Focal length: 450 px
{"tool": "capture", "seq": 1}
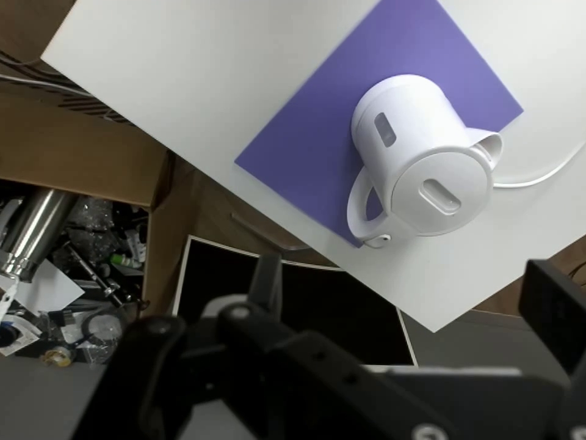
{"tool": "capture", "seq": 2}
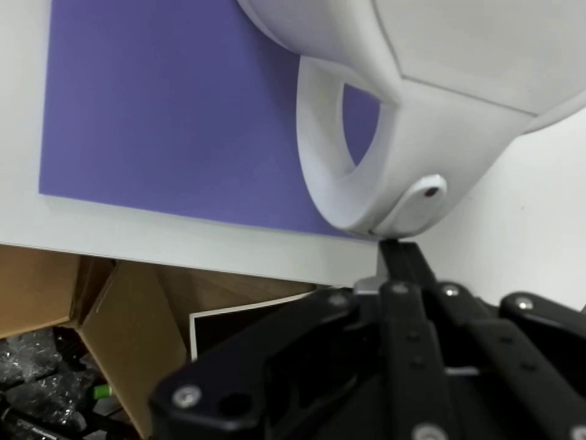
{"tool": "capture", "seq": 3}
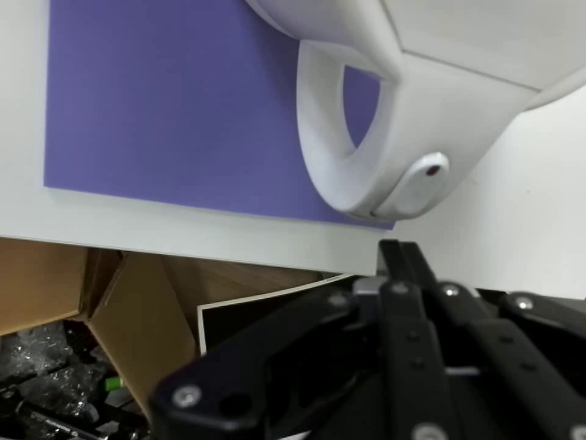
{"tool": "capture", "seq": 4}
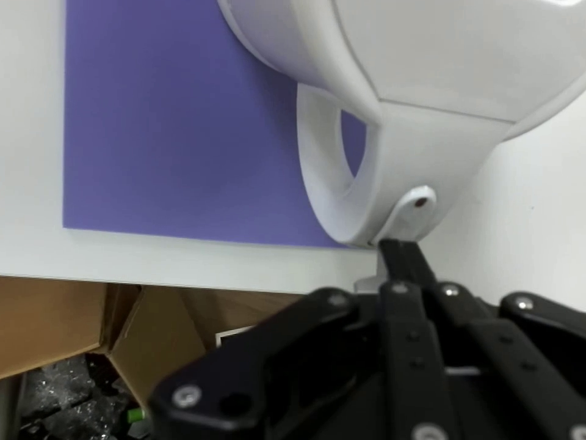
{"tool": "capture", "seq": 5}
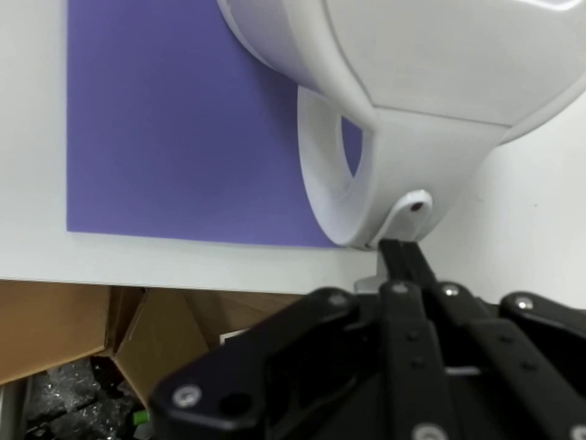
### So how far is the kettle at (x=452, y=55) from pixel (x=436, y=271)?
30.9 cm

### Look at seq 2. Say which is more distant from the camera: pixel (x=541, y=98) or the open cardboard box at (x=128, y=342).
The open cardboard box at (x=128, y=342)

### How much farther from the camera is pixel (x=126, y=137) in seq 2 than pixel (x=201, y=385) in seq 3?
19.9 cm

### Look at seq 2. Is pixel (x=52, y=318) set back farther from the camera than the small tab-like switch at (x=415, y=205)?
Yes

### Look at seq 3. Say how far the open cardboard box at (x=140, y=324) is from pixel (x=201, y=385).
75.6 cm

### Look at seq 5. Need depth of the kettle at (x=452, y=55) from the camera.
12.4 cm

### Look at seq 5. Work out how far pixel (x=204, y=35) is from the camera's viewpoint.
27.7 cm

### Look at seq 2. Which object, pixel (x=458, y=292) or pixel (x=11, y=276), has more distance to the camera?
Pixel (x=11, y=276)

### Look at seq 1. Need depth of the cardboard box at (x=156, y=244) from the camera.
107.1 cm

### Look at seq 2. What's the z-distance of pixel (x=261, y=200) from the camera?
33.2 cm

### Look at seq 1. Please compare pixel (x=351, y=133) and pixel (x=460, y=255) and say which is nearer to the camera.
Pixel (x=351, y=133)

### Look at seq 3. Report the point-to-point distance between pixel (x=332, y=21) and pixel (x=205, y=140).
18.8 cm

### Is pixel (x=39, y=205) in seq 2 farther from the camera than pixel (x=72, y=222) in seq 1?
No

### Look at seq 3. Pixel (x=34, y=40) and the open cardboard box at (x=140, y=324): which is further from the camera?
The open cardboard box at (x=140, y=324)

